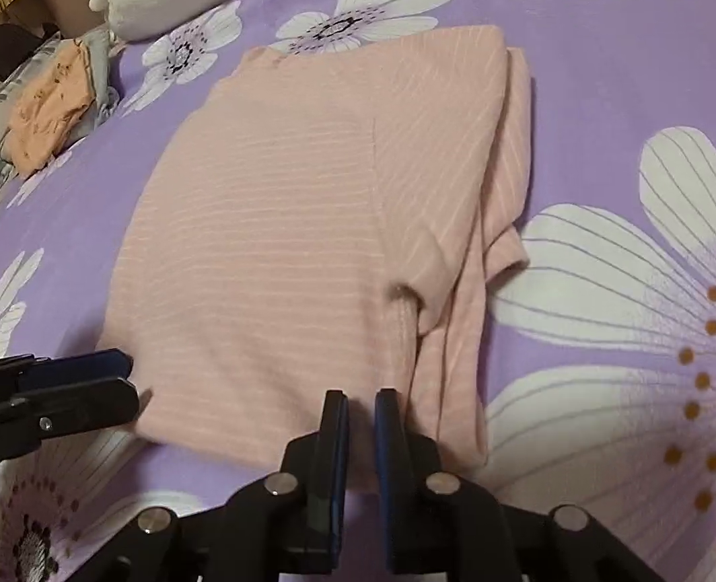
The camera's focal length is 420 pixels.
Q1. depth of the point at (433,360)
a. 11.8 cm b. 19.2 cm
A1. a

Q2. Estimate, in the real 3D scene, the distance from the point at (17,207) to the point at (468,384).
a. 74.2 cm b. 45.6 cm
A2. a

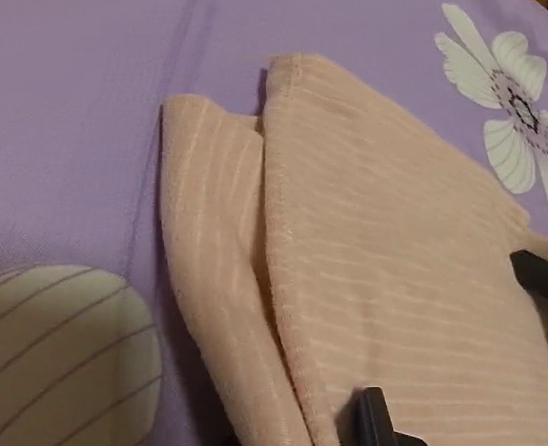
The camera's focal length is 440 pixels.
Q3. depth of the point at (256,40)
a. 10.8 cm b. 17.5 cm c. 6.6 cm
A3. b

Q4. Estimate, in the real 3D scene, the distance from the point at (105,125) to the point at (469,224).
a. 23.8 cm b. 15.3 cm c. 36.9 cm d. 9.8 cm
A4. b

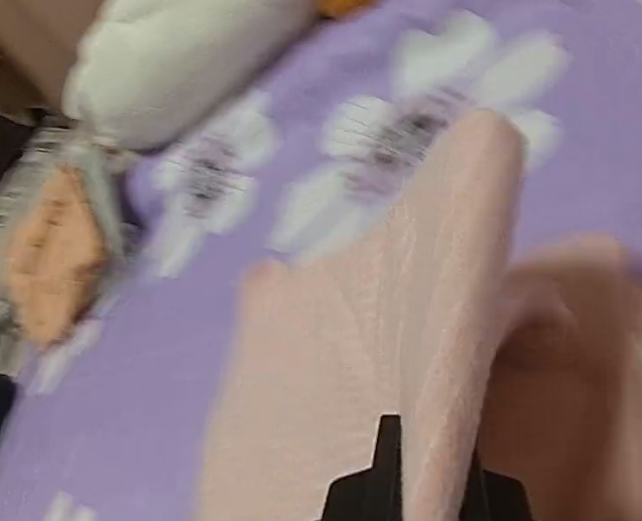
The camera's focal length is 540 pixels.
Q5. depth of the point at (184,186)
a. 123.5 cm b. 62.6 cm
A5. b

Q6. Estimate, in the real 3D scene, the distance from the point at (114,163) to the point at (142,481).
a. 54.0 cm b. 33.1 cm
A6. a

